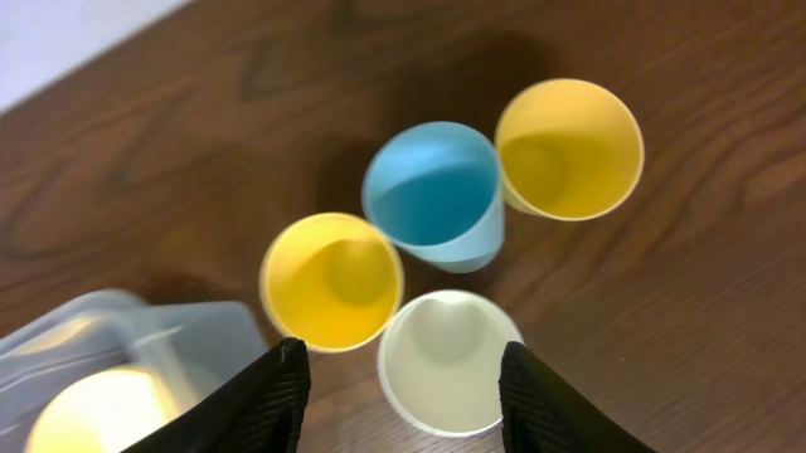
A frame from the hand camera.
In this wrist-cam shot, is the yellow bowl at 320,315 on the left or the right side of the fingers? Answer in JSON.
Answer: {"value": "left"}
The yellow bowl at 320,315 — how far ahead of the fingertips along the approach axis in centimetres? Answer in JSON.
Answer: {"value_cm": 14.1}
